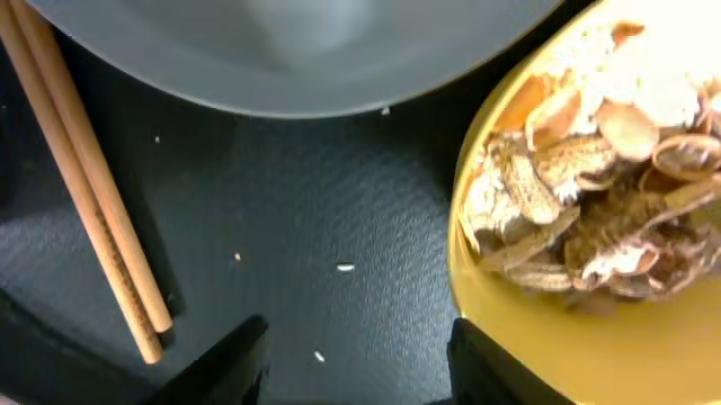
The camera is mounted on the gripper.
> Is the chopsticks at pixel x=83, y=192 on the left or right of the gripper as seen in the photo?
left
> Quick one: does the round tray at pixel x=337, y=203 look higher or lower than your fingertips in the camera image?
higher
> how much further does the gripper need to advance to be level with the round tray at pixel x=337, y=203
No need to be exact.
2 in
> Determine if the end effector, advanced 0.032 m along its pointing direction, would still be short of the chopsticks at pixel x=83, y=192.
yes
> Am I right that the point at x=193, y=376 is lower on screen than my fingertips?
yes
